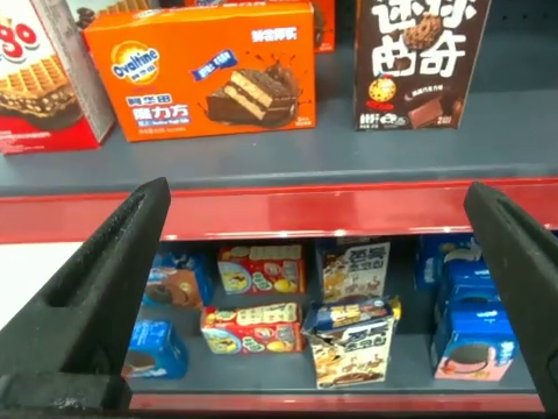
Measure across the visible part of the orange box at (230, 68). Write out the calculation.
Real span ≈ 17.5 cm
Endpoints: (101, 78), (314, 63)
Span in pixels = √((314 - 101)² + (78 - 63)²) = 214 px
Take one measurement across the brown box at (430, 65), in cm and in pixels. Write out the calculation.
Real span ≈ 9.1 cm
Endpoints: (356, 65), (473, 65)
Span in pixels = 473 - 356 = 117 px
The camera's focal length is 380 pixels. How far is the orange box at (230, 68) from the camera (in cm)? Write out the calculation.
Distance from the camera = focal length · real span / span in pixels = 380 · 17.5 / 214 = 31.1 cm
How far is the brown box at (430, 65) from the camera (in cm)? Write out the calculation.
Distance from the camera = focal length · real span / span in pixels = 380 · 9.1 / 117 = 29.6 cm
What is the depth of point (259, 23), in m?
0.282
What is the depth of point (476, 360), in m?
0.535
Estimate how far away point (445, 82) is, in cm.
30.4
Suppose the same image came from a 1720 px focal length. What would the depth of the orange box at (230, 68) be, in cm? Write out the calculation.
Distance from the camera = focal length · real span / span in pixels = 1720 · 17.5 / 214 = 140.7 cm
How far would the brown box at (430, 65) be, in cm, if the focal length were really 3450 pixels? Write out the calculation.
Distance from the camera = focal length · real span / span in pixels = 3450 · 9.1 / 117 = 268.3 cm
